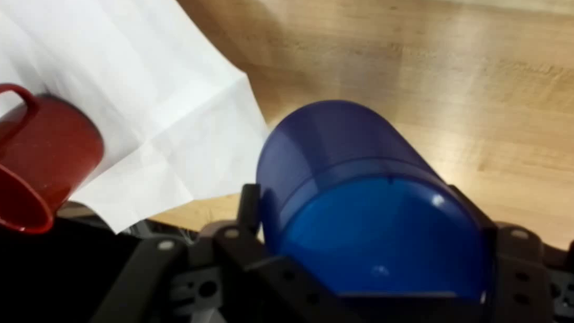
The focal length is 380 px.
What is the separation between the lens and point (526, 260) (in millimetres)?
103

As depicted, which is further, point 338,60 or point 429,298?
point 338,60

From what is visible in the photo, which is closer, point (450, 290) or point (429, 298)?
point (429, 298)

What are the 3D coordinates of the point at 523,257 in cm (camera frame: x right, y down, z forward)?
(6.5, 2.6, 10.7)

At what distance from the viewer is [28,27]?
0.272 meters

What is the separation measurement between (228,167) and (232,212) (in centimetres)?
7.2

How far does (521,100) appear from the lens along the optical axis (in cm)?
21.8

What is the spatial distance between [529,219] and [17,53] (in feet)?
1.316

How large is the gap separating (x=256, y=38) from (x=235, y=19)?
0.016 m

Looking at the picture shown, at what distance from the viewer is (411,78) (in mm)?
225

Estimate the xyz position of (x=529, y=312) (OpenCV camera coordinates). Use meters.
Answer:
(0.050, 0.031, 0.081)

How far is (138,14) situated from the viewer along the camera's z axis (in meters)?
0.238

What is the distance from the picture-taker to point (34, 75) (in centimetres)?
30.5

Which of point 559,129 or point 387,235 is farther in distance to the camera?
point 559,129

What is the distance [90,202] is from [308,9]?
32.8 centimetres

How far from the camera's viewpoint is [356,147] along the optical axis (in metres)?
0.135

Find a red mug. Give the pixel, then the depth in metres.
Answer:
(53, 147), 0.291 metres

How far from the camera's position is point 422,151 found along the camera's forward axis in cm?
25.8
